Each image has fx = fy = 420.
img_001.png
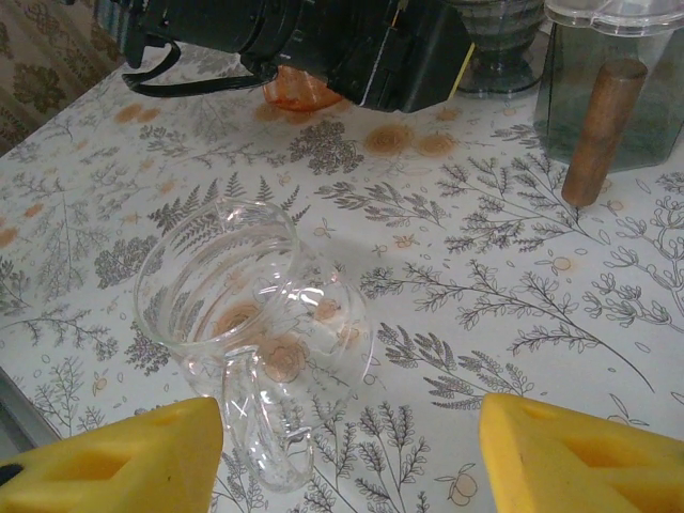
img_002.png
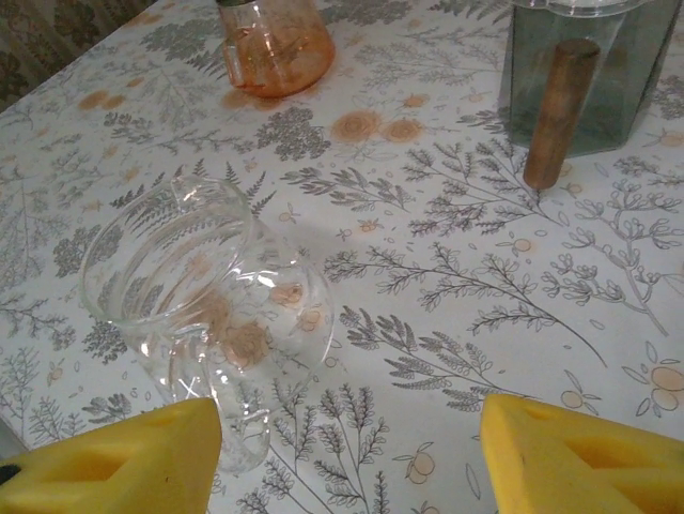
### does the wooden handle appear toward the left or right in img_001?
right

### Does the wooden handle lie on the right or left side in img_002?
right

